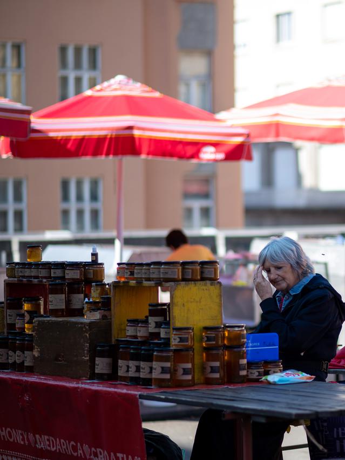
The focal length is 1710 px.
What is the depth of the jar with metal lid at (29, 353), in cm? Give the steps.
Opposite edges: (28, 333), (28, 372)
True size ≈ 22.6 cm
Apparent size = 372 - 333 = 39 px
Distance from the camera = focal length × true size / apparent size = 1710 × 22.6 / 39 = 990.9 cm
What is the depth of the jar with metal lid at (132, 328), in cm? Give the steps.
Opposite edges: (132, 318), (131, 339)
True size ≈ 10.8 cm
Apparent size = √((132 - 131)² + (339 - 318)²) = 21 px
Distance from the camera = focal length × true size / apparent size = 1710 × 10.8 / 21 = 879.4 cm
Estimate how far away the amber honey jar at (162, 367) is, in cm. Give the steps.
Opposite edges: (162, 347), (162, 387)
True size ≈ 20.3 cm
Apparent size = 387 - 347 = 40 px
Distance from the camera = focal length × true size / apparent size = 1710 × 20.3 / 40 = 867.8 cm
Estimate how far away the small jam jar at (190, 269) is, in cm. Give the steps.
Opposite edges: (191, 261), (191, 281)
True size ≈ 10.6 cm
Apparent size = 281 - 261 = 20 px
Distance from the camera = focal length × true size / apparent size = 1710 × 10.6 / 20 = 906.3 cm
